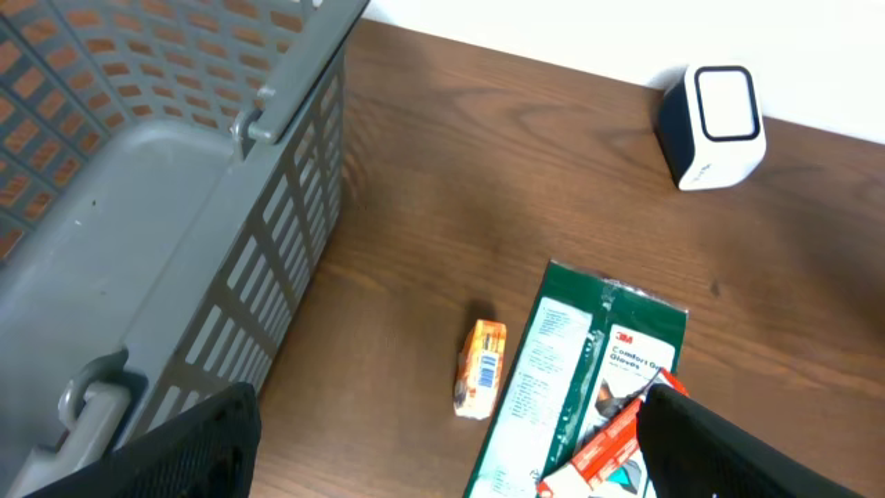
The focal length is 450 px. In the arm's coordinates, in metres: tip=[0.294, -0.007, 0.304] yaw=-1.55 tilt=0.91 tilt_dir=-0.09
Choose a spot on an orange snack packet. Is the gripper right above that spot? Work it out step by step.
Orange snack packet: pixel (480, 361)
Where the gripper would land: (390, 447)
Offset right in the picture: about 0.066 m
Offset up in the picture: about 0.063 m
Picture right, in the arm's axes = (cos(yaw), sin(yaw)) = (cos(-1.55), sin(-1.55)) = (0.021, -1.000)
Picture up, in the arm's axes = (-sin(yaw), cos(yaw)) = (1.000, 0.021)
Move = offset right * picture right + offset up * picture up = 0.066 * (0.021, -1.000) + 0.063 * (1.000, 0.021) = (0.064, -0.065) m
New position = tip + move = (0.294, -0.007) + (0.064, -0.065) = (0.358, -0.072) m
Length of the move = sqrt(0.064^2 + (-0.065)^2) = 0.091 m
Lined up (within 0.02 m)? 0.091 >= 0.02, so no
